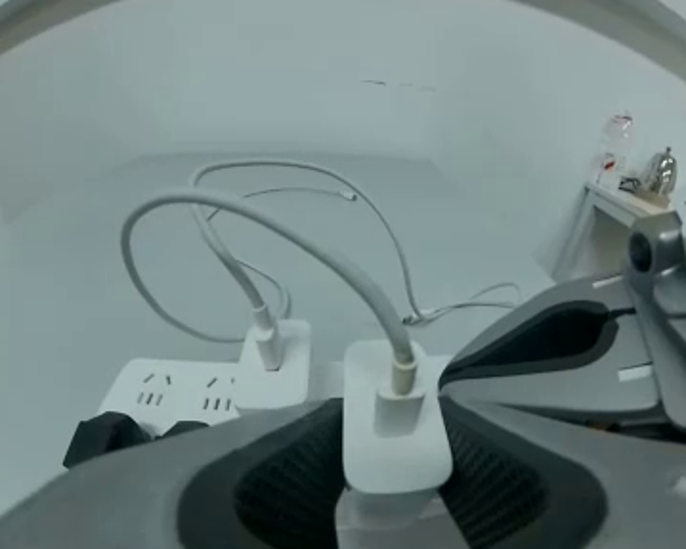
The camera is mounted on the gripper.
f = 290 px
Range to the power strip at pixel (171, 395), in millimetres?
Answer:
158 mm.
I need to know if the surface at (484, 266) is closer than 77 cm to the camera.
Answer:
Yes.
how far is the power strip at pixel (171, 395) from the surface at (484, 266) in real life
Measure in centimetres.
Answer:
34.0 cm.
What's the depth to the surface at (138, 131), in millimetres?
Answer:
954 mm.
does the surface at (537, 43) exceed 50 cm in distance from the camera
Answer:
Yes.
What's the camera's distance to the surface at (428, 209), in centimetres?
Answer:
49.2 cm.
